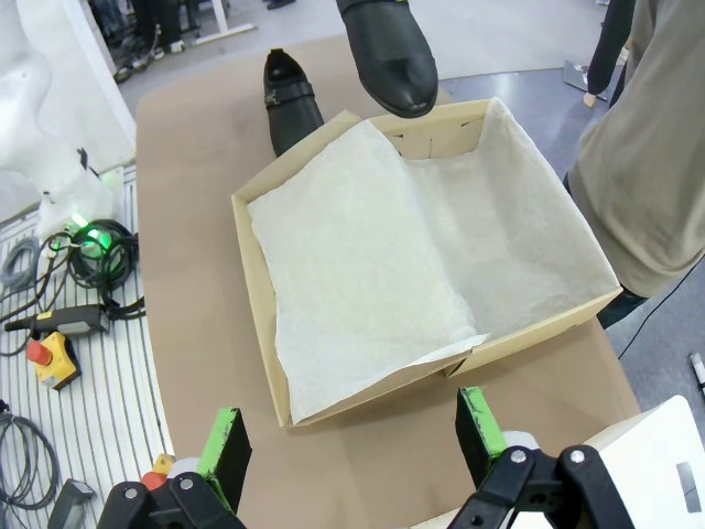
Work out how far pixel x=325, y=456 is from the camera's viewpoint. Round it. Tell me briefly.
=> The z-distance from the camera to pixel x=325, y=456 is 43 centimetres.
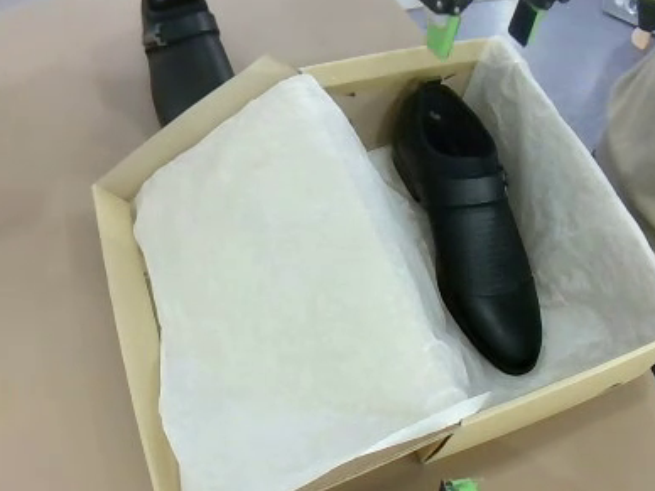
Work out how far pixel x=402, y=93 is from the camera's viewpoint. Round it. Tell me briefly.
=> The z-distance from the camera to pixel x=402, y=93 is 53 centimetres.
